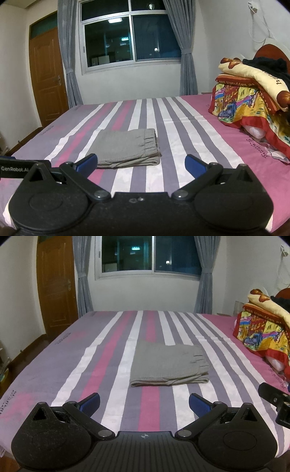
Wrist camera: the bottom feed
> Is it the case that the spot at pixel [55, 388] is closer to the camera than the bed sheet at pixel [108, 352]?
Yes.
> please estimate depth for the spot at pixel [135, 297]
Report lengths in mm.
About 1941 millimeters from the camera.
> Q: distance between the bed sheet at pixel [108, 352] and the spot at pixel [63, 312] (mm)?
~2050 millimeters
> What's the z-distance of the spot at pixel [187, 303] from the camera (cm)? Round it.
I'd say 198 centimeters.
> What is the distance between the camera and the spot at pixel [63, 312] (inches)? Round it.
About 79 inches.
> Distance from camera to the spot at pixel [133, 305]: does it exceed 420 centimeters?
No.
